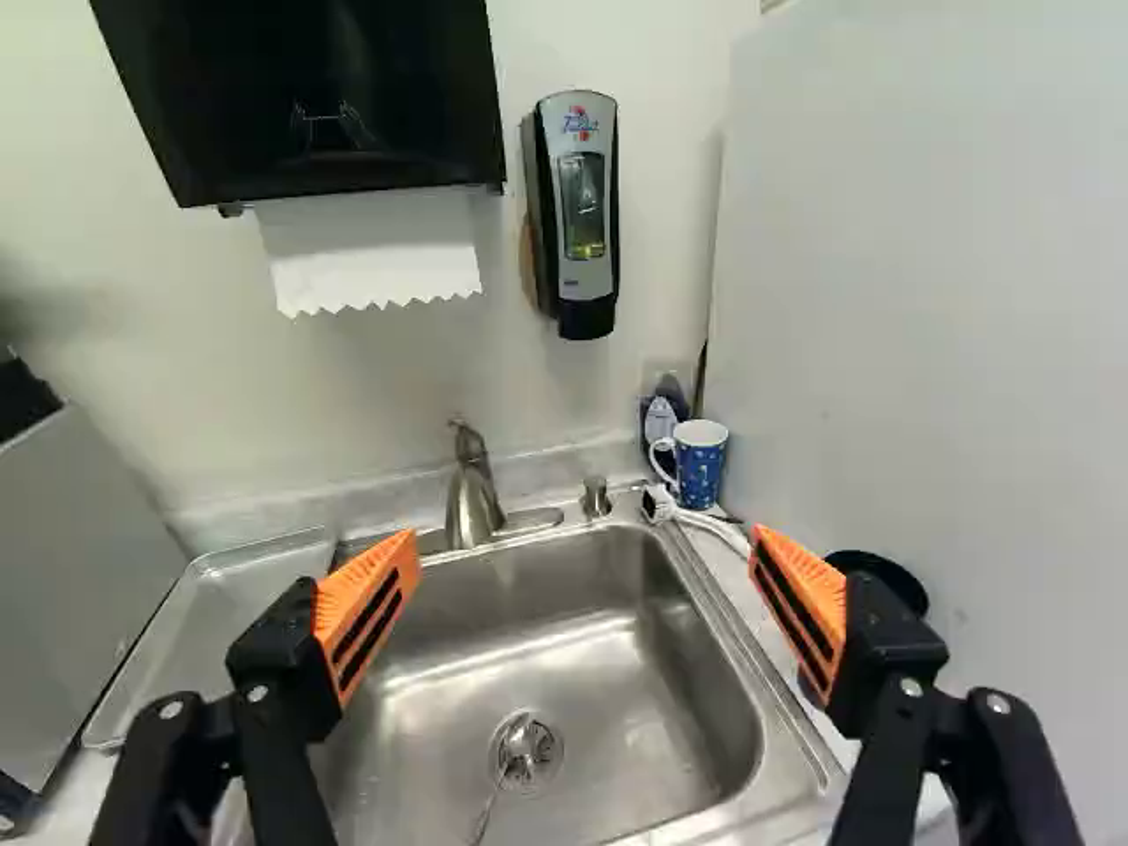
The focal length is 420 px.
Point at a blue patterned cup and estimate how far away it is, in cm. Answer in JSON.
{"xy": [702, 460], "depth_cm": 67.6}
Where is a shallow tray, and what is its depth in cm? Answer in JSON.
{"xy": [221, 617], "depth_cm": 59.8}
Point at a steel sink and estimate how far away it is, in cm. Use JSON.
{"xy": [600, 663], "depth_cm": 71.7}
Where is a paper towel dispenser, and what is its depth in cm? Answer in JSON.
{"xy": [307, 96], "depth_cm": 31.8}
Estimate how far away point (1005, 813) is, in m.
0.078
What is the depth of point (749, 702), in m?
0.466
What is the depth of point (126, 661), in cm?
51.4
